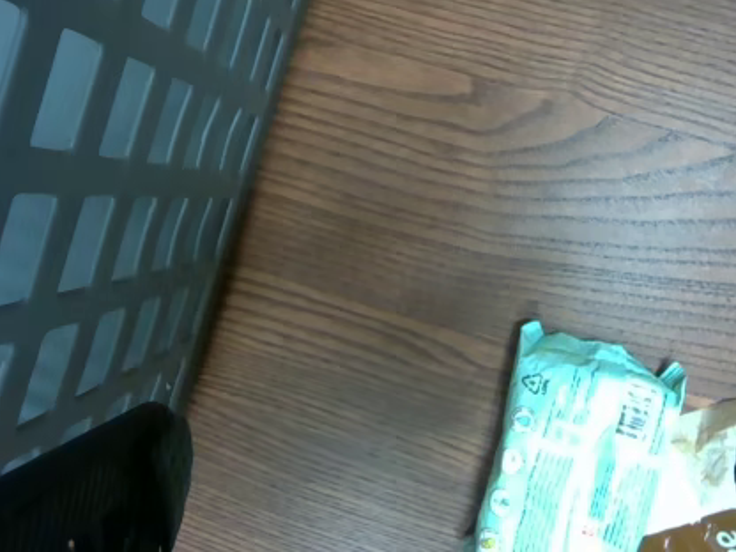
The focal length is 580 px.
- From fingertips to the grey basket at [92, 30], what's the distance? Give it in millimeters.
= 120
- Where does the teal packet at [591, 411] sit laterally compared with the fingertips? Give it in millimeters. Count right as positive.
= +62
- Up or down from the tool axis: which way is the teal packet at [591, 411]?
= down
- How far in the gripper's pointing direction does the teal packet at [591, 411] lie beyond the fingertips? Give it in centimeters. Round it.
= 13
